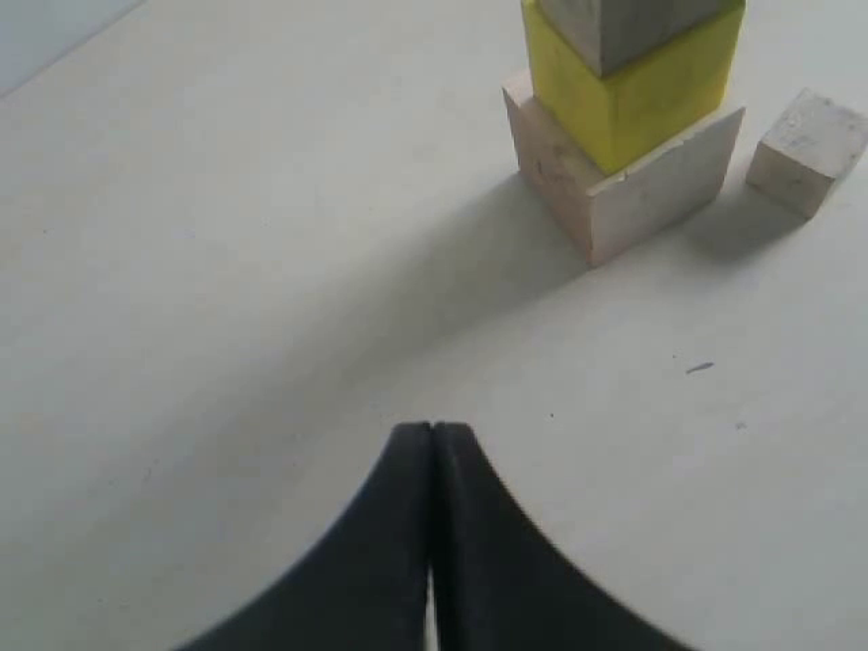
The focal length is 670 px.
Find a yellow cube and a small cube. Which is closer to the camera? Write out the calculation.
Yellow cube: pixel (619, 115), depth: about 26.4 cm
Small cube: pixel (811, 148), depth: about 32.2 cm
Depths: 26.4 < 32.2
Answer: yellow cube
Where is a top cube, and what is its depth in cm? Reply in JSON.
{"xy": [610, 33], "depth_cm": 22.9}
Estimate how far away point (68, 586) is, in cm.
37.6
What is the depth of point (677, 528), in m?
0.312
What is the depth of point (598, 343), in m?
0.353
